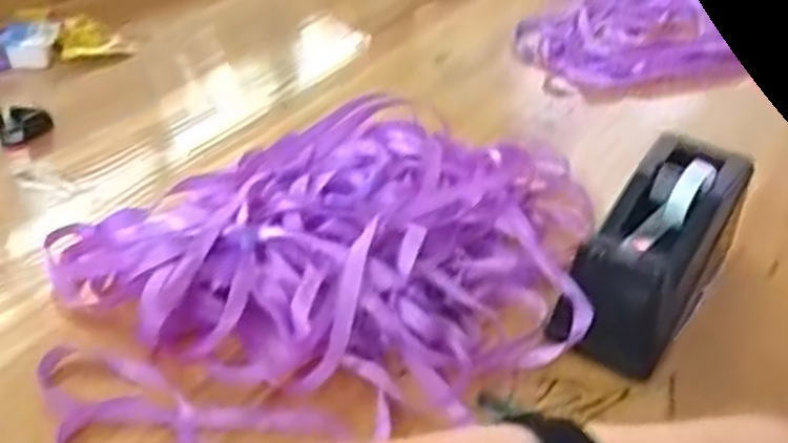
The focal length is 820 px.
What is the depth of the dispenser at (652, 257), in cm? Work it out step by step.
Opposite edges: (717, 146), (593, 361)
Real size: about 13.5 cm
Apparent size = sqrt((717 - 593)^2 + (361 - 146)^2) = 248 px
Depth = focal length * real size / apparent size = 820 * 13.5 / 248 = 44.6 cm
